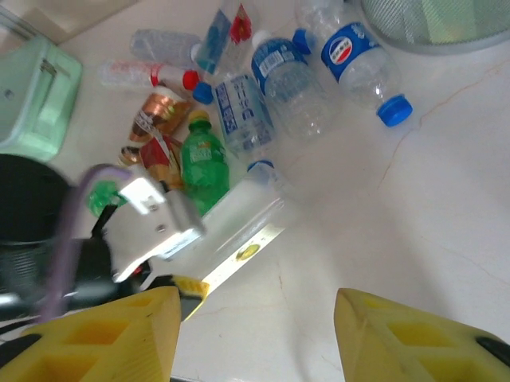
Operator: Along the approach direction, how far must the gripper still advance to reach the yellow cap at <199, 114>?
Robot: Close to 0.361 meters.
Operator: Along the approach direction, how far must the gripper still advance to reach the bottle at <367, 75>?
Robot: Close to 0.268 meters.
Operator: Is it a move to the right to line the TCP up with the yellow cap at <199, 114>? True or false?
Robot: false
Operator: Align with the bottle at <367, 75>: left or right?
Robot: The bottle at <367, 75>? right.
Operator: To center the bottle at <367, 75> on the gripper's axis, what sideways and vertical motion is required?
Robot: You'd move 0.112 meters right and 0.035 meters up.
